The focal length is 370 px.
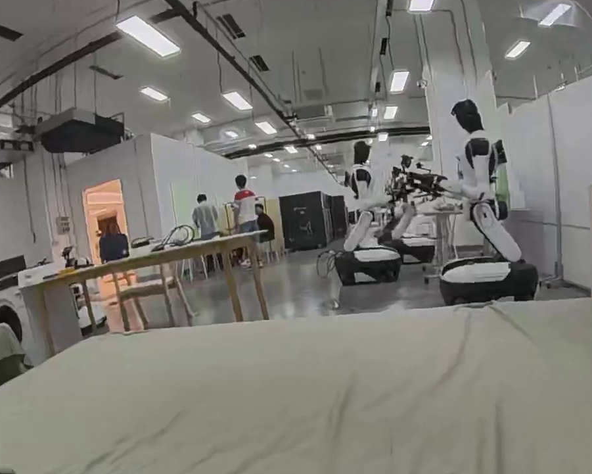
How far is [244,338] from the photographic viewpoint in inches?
42.57

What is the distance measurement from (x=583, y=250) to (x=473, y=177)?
1230 mm

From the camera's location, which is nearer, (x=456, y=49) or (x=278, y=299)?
(x=278, y=299)

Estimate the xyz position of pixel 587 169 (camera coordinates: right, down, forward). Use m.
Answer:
(2.220, -0.691, 2.338)

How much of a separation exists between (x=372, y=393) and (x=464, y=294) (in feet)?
6.64

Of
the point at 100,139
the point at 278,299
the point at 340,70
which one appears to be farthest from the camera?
the point at 340,70

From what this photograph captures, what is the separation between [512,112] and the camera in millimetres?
3441

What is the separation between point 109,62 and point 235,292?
764.3 centimetres

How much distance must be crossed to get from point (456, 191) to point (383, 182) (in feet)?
5.80

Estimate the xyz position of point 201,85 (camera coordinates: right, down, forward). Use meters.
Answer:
(-2.239, -3.665, 8.418)

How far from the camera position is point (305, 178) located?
8.47 metres

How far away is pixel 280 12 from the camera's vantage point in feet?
21.94

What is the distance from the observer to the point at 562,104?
256.2 cm

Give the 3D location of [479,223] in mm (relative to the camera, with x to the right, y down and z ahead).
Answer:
(1274, -149, 2436)

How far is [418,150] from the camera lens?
8.10m

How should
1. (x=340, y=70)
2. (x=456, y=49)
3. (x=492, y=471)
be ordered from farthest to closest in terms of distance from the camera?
(x=340, y=70), (x=456, y=49), (x=492, y=471)

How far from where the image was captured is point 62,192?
717.0 centimetres

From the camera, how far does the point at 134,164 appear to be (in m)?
7.09

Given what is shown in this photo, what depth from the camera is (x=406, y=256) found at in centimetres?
479.1

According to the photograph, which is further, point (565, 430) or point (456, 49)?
point (456, 49)

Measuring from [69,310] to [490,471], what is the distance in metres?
3.22

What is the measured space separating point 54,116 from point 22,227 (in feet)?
7.89

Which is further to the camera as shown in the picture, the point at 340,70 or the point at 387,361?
the point at 340,70
